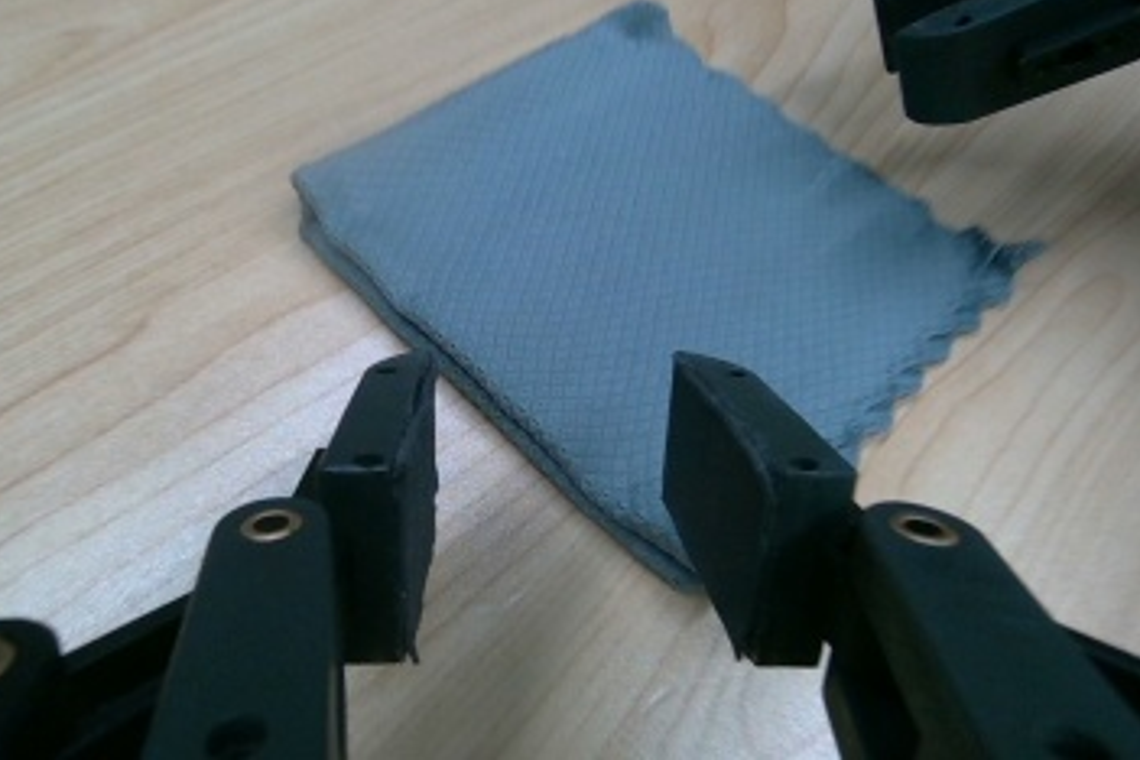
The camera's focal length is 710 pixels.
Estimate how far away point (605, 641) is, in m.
0.115
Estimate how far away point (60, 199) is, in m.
0.155
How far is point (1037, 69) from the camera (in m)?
0.141
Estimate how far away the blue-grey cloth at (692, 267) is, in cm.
17.3
